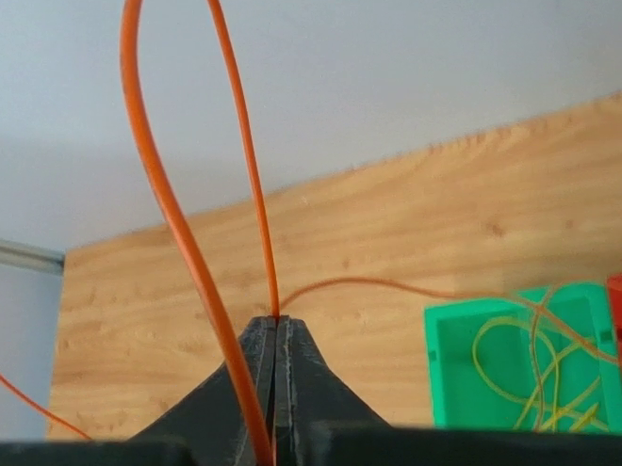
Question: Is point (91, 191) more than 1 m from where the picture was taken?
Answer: nope

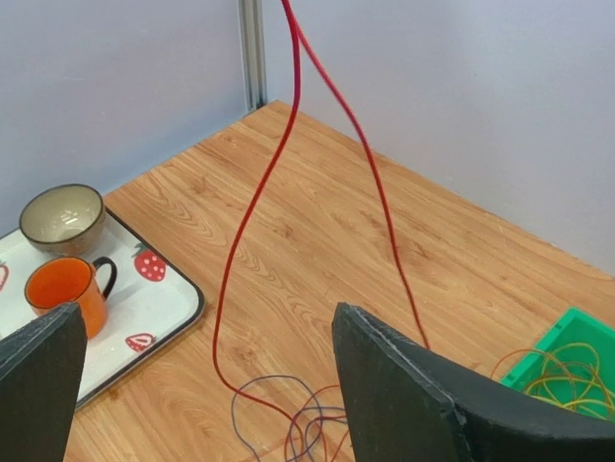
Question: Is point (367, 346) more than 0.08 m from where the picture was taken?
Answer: yep

